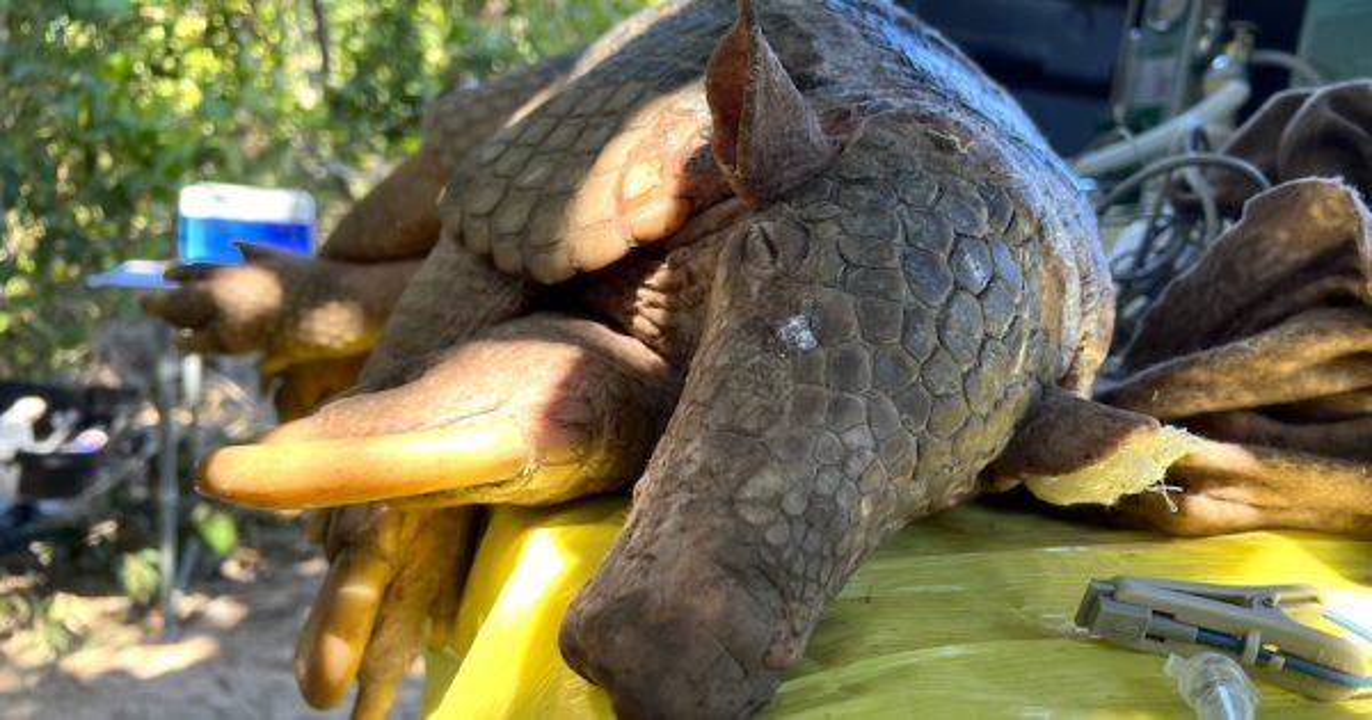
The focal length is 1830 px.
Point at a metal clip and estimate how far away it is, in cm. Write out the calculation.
Pixel: (1229, 629)
Endpoints: (1085, 597), (1366, 661)
Span in the image = √((1366 − 1085)² + (661 − 597)²) = 288 px
Real span ≈ 7.0 cm
Distance = focal length × real span ÷ span in the image = 1830 × 7.0 ÷ 288 = 44.5 cm
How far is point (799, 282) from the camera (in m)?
0.444
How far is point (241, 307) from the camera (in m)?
0.623
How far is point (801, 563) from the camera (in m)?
0.420
